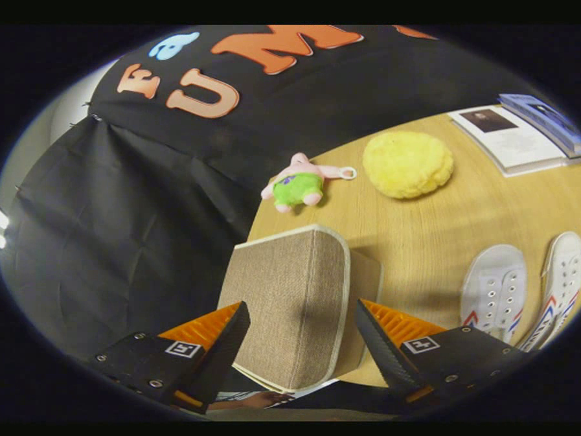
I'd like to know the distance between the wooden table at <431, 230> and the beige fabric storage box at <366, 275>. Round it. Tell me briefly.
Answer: Just about 6 in.
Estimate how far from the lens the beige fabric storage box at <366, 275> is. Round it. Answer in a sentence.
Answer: I'd say 11 in.
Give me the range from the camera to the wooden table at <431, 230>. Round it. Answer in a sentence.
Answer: I'd say 12 in.
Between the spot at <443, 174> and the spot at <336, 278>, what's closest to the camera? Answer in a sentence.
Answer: The nearer one is the spot at <336, 278>.
